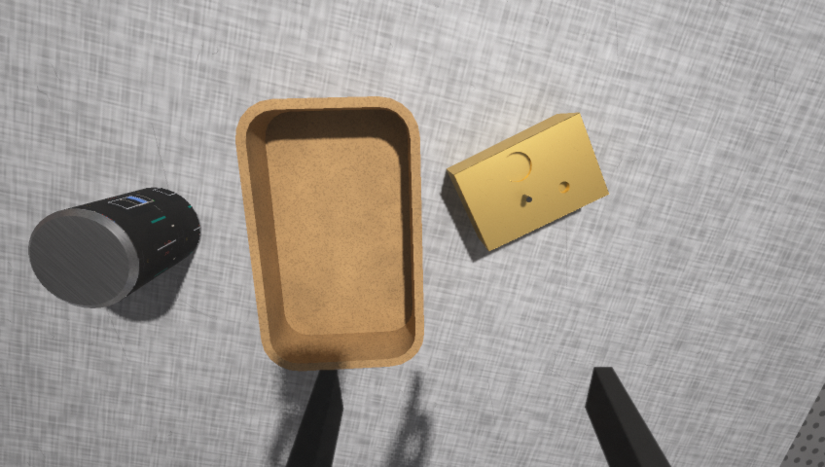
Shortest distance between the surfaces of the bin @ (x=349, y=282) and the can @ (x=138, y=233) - 6.1 centimetres
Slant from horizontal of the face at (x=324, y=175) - 0 degrees
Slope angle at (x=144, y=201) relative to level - 90 degrees
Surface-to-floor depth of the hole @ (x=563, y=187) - 0.7 centimetres
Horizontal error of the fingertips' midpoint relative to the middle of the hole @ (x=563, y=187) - 13.0 centimetres
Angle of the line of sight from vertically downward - 15 degrees
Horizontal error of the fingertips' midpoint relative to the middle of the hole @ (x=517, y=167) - 9.7 centimetres
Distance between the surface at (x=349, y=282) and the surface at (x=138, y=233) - 18.5 centimetres
